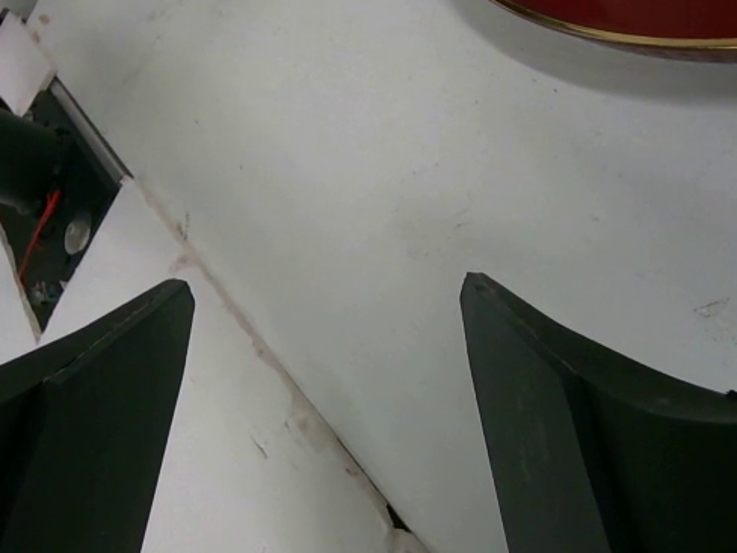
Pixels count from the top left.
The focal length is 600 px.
### What lateral offset separates the table covering seen at column 237, row 313 from the gripper's fingertips?
5 cm left

### What distance along the pointing axis separates the jaws from the table covering seen at column 237, row 313?
6 cm

